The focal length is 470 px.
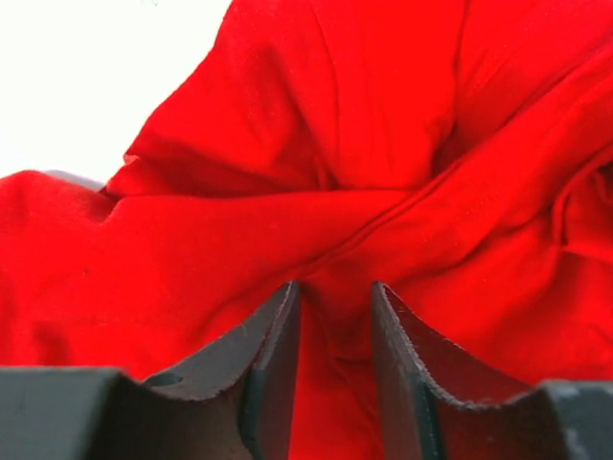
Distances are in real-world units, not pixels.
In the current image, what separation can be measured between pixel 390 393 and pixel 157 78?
12.7 centimetres

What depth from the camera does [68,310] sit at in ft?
0.51

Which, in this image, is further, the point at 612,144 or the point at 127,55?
the point at 127,55

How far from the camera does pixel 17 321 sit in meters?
0.16

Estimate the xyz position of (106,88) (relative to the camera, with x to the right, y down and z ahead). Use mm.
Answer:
(-67, -47, 161)

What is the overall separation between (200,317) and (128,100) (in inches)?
3.04

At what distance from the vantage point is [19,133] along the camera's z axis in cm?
16.5

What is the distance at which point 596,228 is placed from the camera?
136 millimetres

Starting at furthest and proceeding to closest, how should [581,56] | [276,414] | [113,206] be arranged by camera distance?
[113,206], [581,56], [276,414]

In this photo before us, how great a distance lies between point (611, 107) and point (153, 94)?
14.2 cm

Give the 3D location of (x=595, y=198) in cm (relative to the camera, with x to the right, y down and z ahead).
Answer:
(8.8, -1.0, 13.6)

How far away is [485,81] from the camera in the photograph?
0.14m

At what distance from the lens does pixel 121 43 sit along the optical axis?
6.18 inches

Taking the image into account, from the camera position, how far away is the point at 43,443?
0.03 meters

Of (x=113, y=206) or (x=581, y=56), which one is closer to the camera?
(x=581, y=56)

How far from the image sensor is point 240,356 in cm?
8.7

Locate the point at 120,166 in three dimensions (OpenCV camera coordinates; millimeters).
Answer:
(-65, -22, 168)

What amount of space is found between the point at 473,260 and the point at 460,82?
2.15 inches

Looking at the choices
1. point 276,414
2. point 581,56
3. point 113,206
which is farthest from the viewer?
point 113,206

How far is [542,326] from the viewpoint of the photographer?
142mm

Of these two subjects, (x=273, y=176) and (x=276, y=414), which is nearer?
(x=276, y=414)

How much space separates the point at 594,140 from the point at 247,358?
114 millimetres
